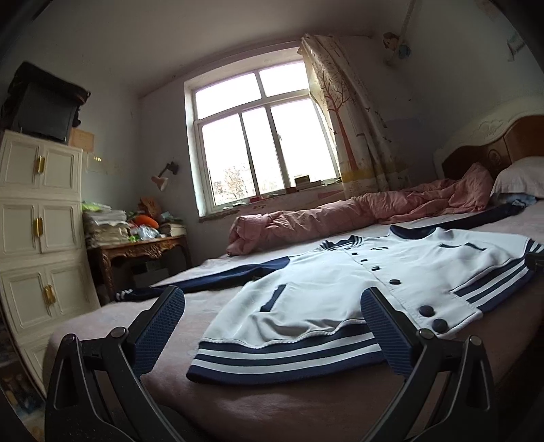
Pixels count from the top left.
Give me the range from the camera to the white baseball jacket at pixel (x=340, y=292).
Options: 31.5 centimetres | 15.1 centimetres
31.5 centimetres
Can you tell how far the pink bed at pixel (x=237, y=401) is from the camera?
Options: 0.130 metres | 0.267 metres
0.130 metres
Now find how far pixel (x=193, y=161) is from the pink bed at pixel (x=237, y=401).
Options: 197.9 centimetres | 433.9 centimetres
197.9 centimetres
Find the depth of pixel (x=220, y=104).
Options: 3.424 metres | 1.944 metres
1.944 metres
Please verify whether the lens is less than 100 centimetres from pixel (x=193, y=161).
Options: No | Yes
No
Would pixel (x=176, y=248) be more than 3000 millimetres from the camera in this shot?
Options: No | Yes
No
